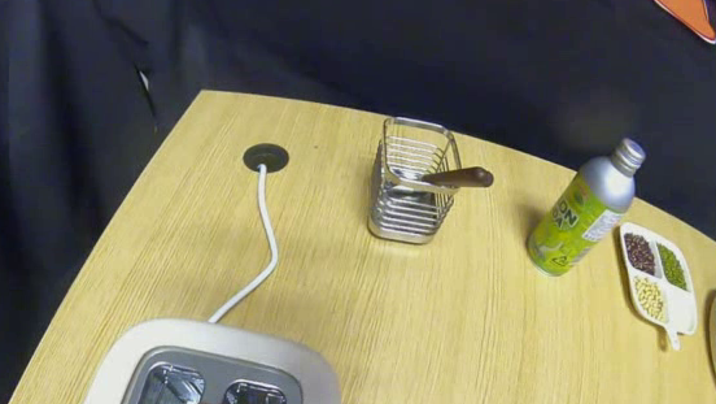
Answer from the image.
In camera coordinates, point (59, 357) has a depth of 12 inches.
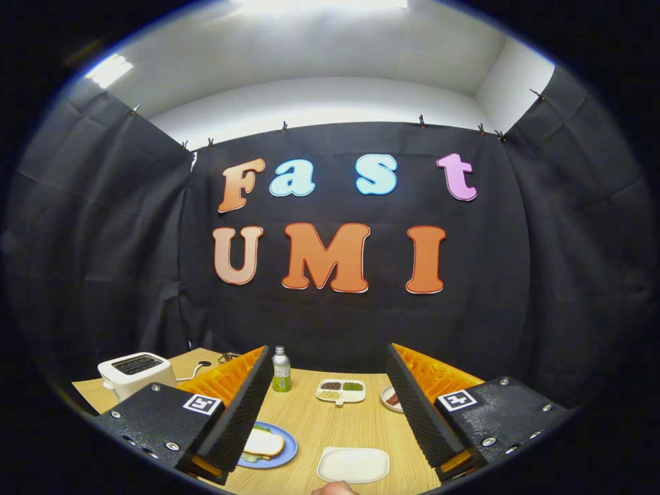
In camera coordinates, point (383, 268) has a depth of 35 inches.
